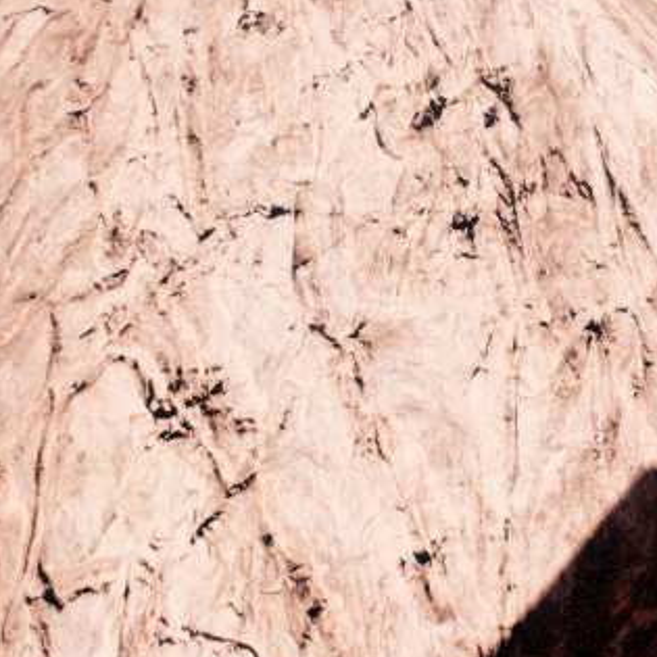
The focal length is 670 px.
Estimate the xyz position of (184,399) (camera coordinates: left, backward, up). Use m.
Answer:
(0.69, -3.73, -0.33)

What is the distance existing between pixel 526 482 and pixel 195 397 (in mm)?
1746

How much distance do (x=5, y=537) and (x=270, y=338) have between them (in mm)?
1460

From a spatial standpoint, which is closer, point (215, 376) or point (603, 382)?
point (603, 382)

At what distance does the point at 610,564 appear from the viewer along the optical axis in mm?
3263

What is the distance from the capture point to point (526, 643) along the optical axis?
10.7 ft

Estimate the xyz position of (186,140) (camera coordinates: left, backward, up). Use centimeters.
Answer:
(84, -416, 116)

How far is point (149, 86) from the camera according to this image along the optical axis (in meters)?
4.35

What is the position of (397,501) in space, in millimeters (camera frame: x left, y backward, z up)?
(-370, -3522, -838)

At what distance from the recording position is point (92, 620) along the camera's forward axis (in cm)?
351

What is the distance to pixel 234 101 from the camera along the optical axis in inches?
163

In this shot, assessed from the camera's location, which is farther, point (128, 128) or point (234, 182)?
point (128, 128)

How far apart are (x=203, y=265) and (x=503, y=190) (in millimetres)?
1744

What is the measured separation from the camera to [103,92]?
4.43 metres

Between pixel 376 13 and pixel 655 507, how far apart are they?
3282 millimetres

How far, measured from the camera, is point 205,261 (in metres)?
3.91

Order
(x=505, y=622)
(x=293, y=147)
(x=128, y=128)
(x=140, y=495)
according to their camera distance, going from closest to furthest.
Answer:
(x=505, y=622), (x=140, y=495), (x=293, y=147), (x=128, y=128)

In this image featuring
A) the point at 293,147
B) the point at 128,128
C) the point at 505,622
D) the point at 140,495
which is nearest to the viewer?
the point at 505,622

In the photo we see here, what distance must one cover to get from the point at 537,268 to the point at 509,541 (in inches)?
55.4

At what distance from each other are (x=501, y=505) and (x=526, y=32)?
9.25ft

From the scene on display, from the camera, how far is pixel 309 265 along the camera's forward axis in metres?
3.80

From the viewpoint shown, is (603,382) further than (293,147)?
No

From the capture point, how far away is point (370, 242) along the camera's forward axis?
3.77 meters
